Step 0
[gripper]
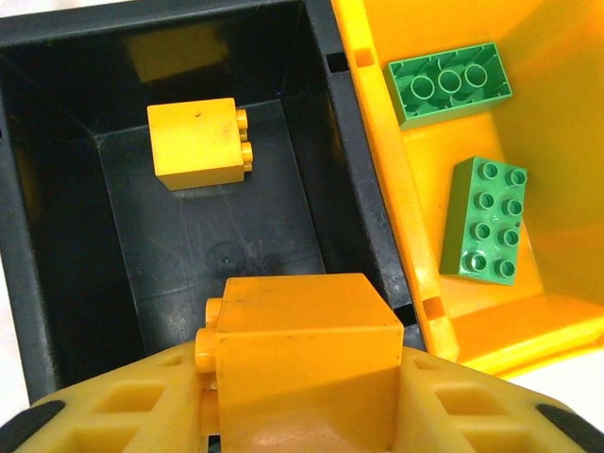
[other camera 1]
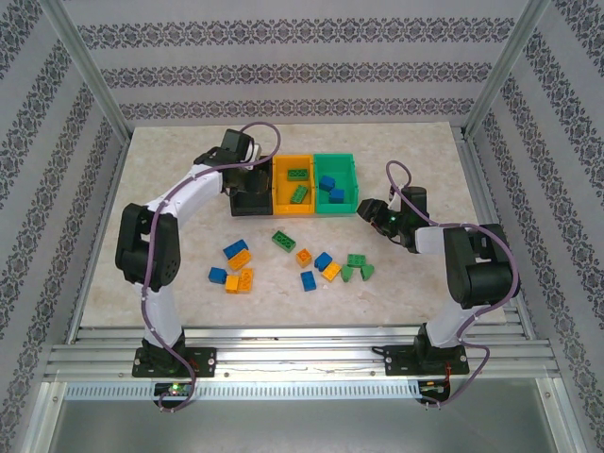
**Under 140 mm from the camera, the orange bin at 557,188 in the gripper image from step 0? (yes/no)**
no

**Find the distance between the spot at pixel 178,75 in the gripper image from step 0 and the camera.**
156 mm

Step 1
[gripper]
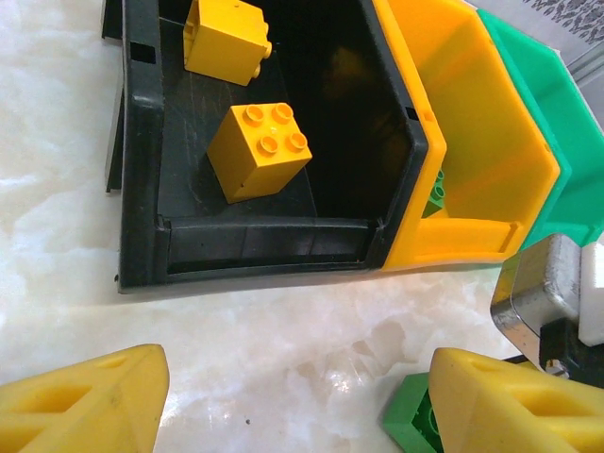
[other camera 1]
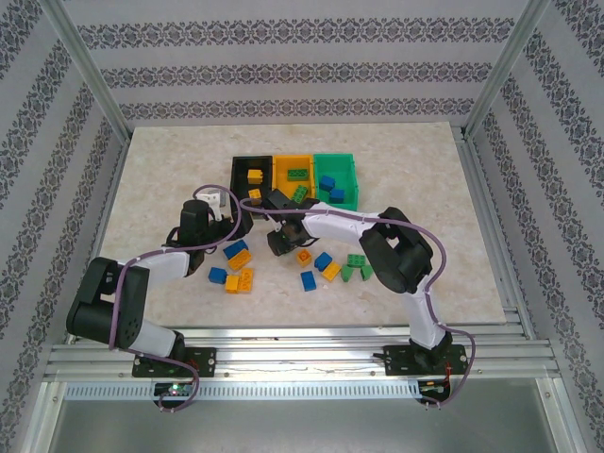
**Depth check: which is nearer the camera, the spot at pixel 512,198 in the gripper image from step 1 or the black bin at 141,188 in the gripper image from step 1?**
the black bin at 141,188 in the gripper image from step 1

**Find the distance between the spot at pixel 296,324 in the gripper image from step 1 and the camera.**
185 mm

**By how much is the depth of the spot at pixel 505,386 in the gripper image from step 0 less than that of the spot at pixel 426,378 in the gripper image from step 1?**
116 mm

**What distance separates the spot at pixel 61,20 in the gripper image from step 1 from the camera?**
187 mm

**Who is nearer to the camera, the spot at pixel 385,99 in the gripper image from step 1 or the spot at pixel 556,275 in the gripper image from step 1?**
the spot at pixel 556,275 in the gripper image from step 1

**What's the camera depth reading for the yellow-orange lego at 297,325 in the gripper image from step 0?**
74 mm

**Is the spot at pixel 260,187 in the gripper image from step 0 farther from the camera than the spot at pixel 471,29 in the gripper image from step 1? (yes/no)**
no

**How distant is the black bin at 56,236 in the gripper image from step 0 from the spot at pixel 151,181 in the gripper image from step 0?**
70 mm

